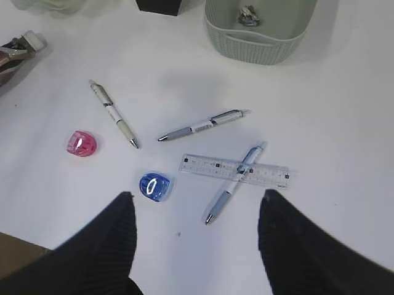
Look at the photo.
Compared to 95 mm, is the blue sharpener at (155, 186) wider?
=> nope
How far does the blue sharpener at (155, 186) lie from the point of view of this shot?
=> 435 mm from the camera.
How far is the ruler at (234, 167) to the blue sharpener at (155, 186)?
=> Estimated: 119 mm.
